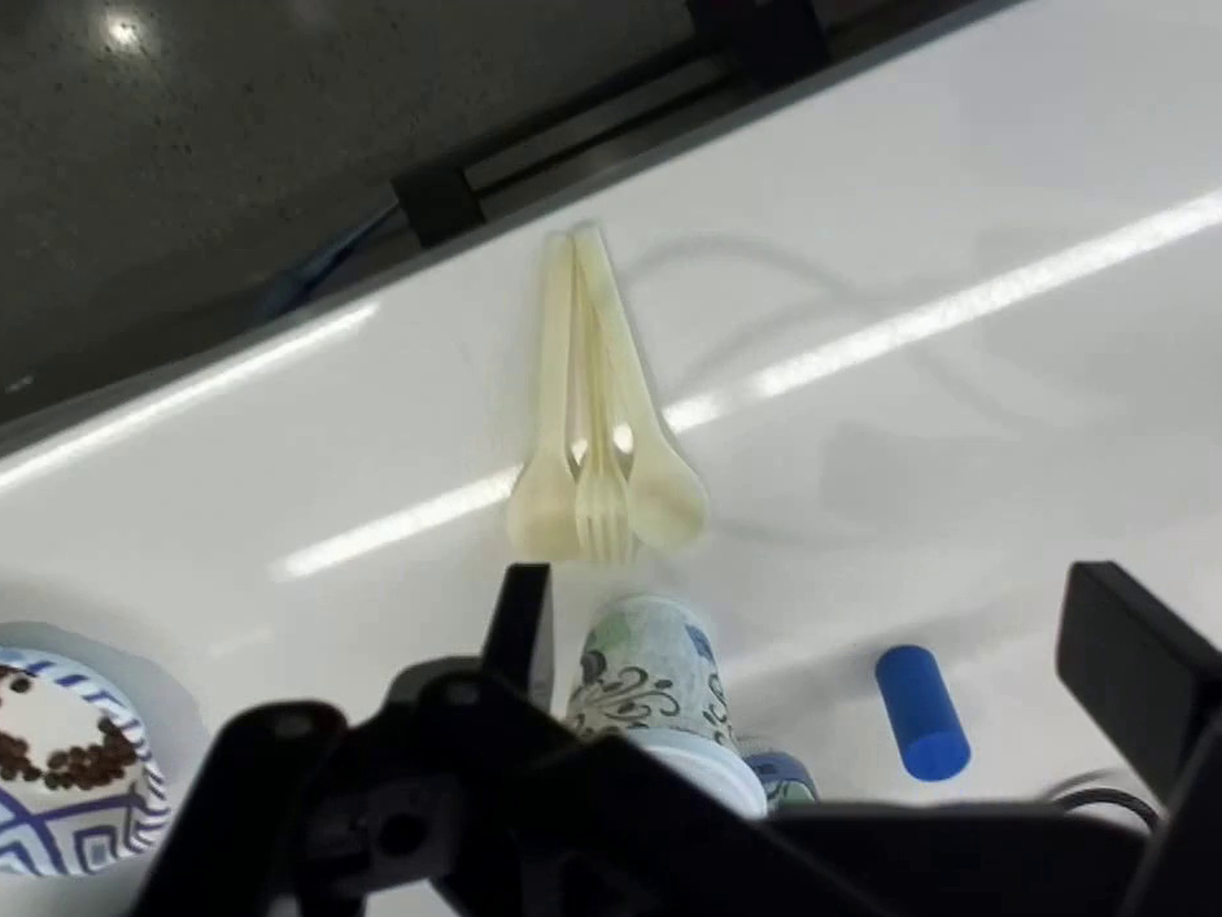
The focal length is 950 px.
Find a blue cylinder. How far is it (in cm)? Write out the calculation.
Location: (930, 737)
Opposite edges: (900, 645), (944, 778)
Span in the image = √((944 − 900)² + (778 − 645)²) = 140 px
True span ≈ 6.5 cm
Depth = focal length × true span ÷ span in the image = 950 × 6.5 ÷ 140 = 44.1 cm
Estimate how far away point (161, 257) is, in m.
1.32
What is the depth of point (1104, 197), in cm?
36.6
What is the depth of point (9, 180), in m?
1.28
